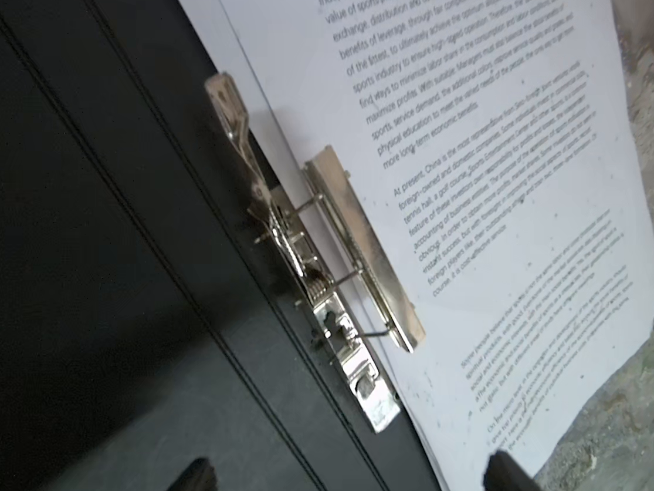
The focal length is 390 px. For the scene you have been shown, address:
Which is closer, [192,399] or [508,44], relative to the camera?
[192,399]

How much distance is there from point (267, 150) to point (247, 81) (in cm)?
2.0

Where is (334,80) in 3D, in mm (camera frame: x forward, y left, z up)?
(135, -3, 53)

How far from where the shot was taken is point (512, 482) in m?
0.078

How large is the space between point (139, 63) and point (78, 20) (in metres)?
0.015

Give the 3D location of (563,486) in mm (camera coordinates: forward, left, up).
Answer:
(234, -147, -139)

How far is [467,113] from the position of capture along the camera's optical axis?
0.168 metres

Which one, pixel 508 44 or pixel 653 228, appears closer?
pixel 508 44

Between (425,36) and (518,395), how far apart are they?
0.549 ft

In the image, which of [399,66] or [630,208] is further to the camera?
[630,208]

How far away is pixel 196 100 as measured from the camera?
0.383 ft

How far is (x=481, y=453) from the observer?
0.186 meters

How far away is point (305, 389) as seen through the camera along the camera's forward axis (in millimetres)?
140

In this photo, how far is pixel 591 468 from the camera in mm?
250

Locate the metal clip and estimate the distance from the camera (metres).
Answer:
(365,248), 0.137 metres

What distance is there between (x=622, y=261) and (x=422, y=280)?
6.47 inches

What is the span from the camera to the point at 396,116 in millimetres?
149

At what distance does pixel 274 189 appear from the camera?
0.128 metres
